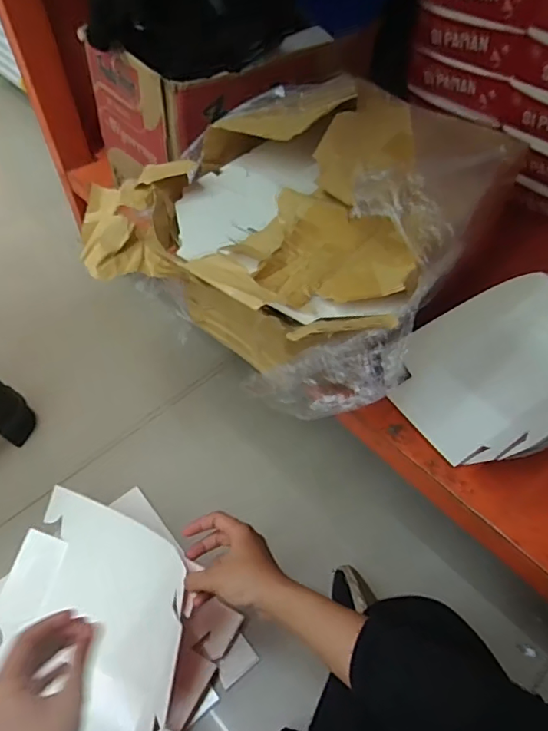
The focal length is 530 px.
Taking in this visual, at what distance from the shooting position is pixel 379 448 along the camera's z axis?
0.606 meters

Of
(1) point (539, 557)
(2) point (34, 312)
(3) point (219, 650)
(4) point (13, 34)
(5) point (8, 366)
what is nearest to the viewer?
(1) point (539, 557)

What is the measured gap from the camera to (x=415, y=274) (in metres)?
0.492

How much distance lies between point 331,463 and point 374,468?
0.204 ft

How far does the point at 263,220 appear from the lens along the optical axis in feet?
1.929

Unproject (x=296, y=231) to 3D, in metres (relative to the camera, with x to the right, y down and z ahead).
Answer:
(0.024, -0.142, 0.564)

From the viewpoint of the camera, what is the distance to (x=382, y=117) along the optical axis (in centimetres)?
62.9

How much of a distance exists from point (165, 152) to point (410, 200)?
0.337m

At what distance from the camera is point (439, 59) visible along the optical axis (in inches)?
30.60

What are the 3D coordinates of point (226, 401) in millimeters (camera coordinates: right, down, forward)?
(-70, 53, 785)

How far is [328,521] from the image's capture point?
759 millimetres

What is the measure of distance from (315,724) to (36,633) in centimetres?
27.8

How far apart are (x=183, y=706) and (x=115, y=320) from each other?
2.090 ft

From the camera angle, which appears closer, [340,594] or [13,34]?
[340,594]

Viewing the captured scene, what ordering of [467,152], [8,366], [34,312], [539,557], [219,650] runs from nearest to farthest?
[539,557], [467,152], [219,650], [8,366], [34,312]

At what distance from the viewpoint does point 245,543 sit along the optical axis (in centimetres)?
52.2

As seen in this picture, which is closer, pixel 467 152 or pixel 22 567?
pixel 467 152

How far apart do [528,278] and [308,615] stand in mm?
450

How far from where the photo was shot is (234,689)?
61.3 cm

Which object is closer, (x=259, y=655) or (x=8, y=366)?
(x=259, y=655)

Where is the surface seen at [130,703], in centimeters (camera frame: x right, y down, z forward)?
(-15.6, 36.6, 57.6)

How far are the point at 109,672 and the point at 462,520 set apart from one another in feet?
1.393

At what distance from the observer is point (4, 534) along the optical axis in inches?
27.76
